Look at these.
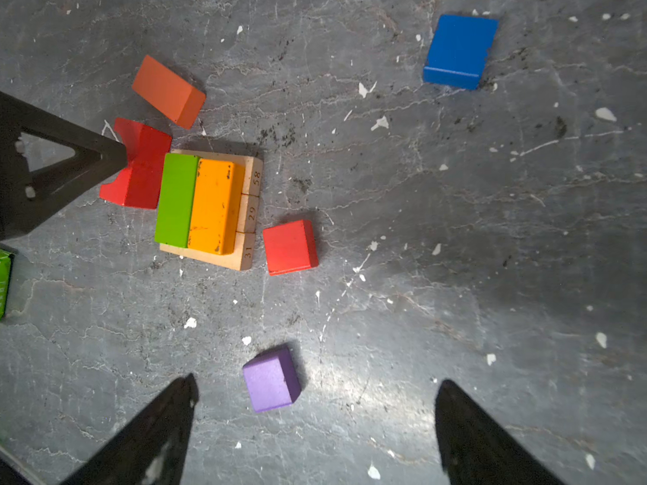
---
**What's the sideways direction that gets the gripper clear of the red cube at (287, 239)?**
right

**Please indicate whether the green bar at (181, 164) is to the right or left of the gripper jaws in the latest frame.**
left

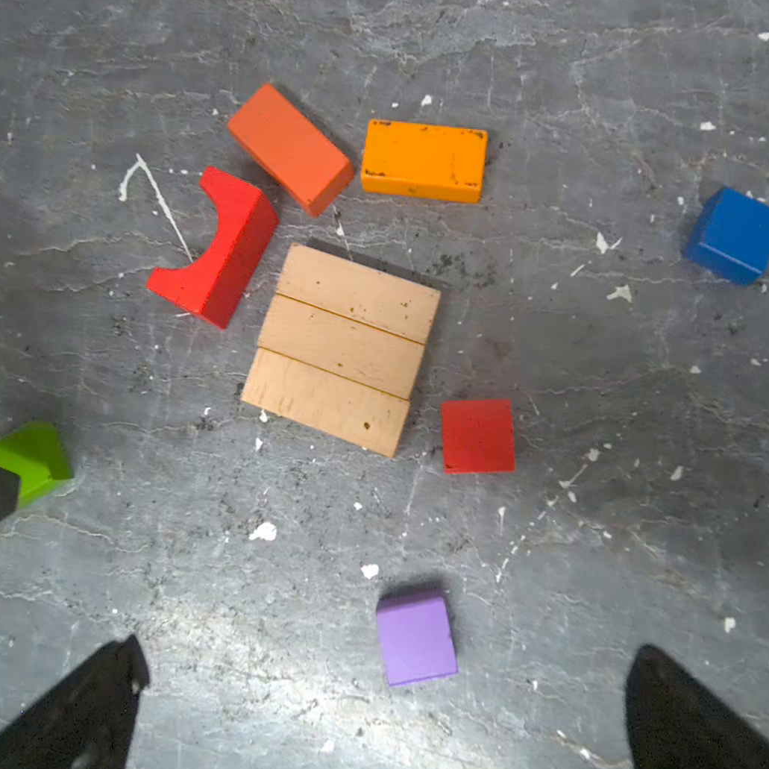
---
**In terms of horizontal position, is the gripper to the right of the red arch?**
yes

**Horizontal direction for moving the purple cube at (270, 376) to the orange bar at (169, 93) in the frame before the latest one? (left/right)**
left

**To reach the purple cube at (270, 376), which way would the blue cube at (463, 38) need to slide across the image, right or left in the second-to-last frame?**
left

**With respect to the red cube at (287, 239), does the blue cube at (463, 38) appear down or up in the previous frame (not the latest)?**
up

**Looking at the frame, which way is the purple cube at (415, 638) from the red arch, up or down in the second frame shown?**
down

